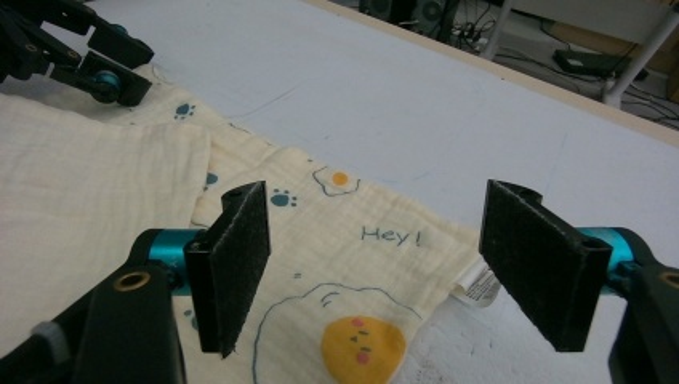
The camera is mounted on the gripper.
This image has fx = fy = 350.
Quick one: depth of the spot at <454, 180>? around 235 millimetres
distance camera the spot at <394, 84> around 312 millimetres
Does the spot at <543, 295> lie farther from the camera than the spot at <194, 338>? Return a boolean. false
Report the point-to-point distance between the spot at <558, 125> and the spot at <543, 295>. around 270 millimetres
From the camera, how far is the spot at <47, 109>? around 243 millimetres
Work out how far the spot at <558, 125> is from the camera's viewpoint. around 292 millimetres
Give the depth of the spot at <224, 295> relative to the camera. around 71 millimetres
